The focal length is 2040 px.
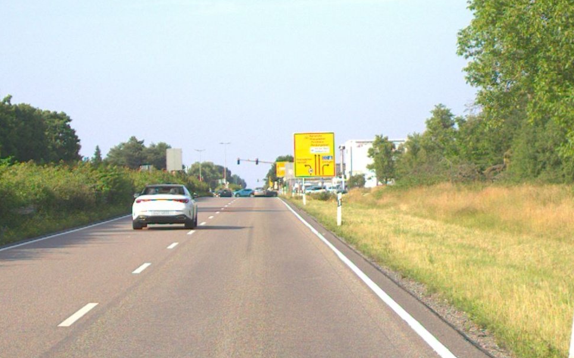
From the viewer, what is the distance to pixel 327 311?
23.0 meters

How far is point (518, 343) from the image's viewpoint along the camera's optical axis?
752 inches

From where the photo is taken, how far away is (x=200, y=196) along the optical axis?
60992 mm

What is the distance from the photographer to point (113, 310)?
2339 cm

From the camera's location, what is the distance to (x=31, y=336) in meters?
19.3

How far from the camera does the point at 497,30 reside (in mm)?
60992

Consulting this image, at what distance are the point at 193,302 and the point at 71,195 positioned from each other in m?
39.6

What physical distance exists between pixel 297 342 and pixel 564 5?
41776mm

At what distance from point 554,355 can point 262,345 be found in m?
2.88

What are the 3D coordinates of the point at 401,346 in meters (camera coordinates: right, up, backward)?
(1.04, -1.51, -18.48)

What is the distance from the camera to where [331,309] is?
23.7 meters

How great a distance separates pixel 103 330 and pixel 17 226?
30972 millimetres

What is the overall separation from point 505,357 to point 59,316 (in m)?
6.29

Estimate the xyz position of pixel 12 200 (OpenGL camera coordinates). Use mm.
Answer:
(-6577, -516, -48947)

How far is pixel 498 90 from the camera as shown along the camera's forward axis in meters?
64.3

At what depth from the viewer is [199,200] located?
6077cm

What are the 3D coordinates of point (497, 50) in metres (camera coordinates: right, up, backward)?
(6.44, 3.89, -62.38)
